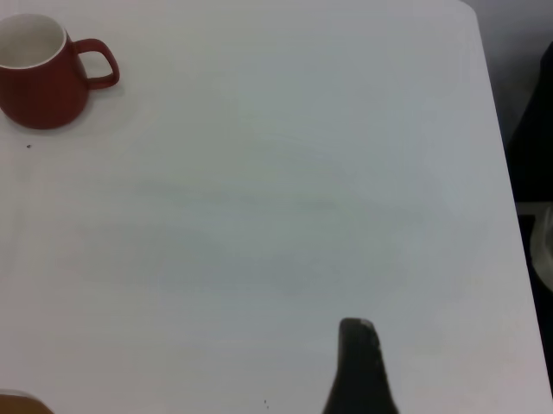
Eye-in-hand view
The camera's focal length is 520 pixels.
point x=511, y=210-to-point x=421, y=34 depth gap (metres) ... 0.126
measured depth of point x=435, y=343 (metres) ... 0.470
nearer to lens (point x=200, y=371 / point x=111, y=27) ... point x=200, y=371
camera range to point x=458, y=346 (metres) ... 0.469
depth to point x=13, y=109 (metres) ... 0.526
